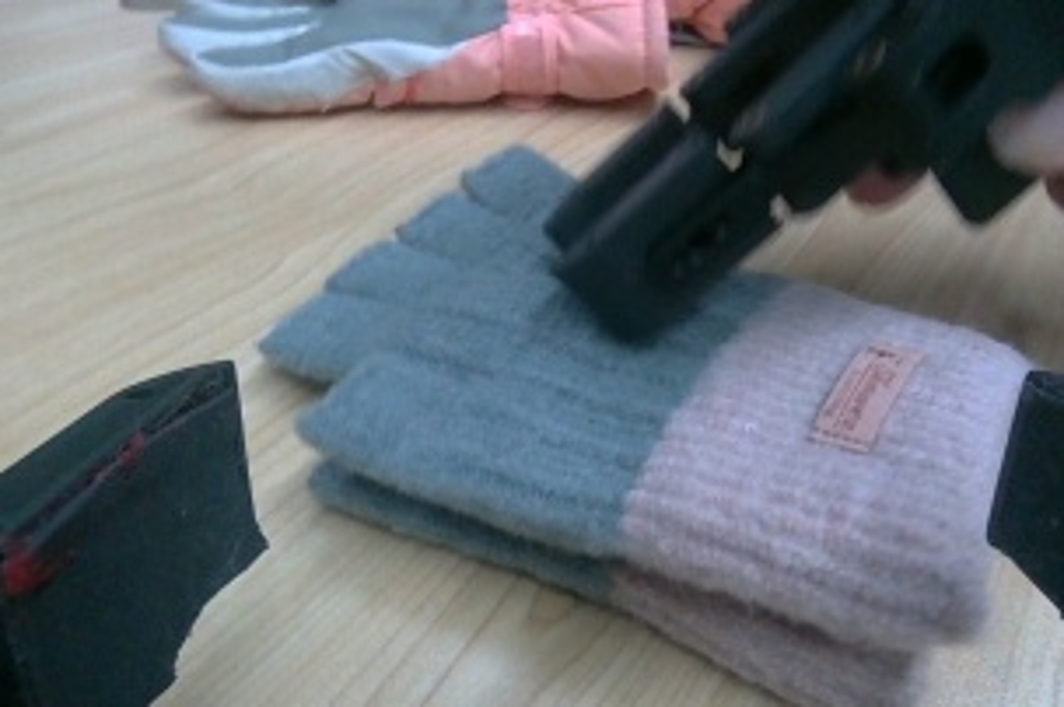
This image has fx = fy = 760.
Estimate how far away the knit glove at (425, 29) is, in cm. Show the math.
Actual span ≈ 20.0 cm
Edge pixels: (162, 29), (666, 29)
Apparent span = 666 - 162 = 504 px
Depth = focal length · actual span / apparent span = 760 · 20.0 / 504 = 30.2 cm
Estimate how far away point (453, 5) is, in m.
0.303
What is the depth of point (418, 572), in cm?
14.6
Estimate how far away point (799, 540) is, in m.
0.116
